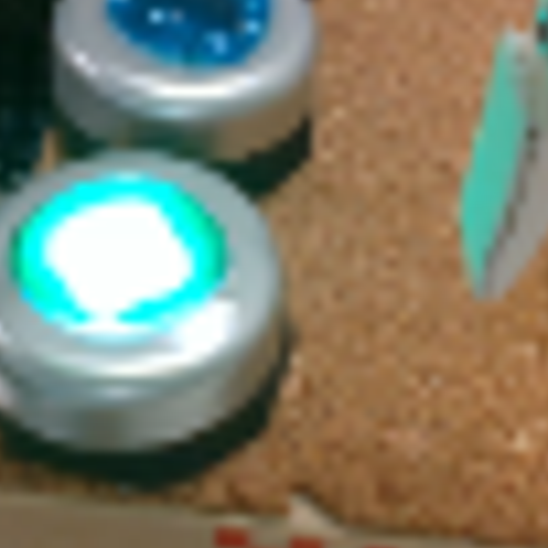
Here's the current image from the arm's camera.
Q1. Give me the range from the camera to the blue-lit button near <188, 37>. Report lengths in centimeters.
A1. 27.1 centimeters from the camera.

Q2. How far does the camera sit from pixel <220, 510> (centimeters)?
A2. Roughly 23.9 centimeters.

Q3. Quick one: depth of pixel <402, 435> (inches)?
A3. Maybe 9.9 inches.

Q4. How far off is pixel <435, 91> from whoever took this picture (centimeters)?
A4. I'd say 32.8 centimeters.

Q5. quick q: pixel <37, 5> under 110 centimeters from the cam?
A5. nope

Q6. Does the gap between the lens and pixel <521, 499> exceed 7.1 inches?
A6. yep

